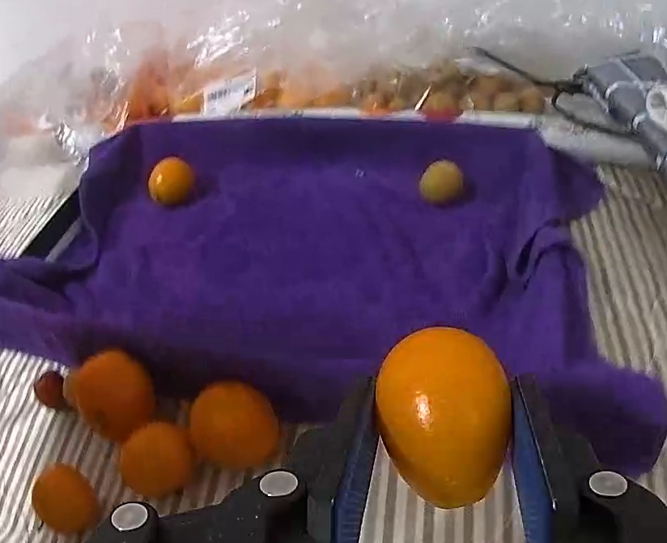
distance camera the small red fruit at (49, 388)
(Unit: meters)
0.233 m

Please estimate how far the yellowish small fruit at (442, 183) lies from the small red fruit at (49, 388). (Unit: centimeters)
25.7 cm

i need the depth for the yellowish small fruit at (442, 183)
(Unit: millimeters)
294 mm

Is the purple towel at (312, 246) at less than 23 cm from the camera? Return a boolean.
False

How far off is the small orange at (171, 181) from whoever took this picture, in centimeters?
33.6 cm

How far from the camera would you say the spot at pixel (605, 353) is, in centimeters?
21.3 cm

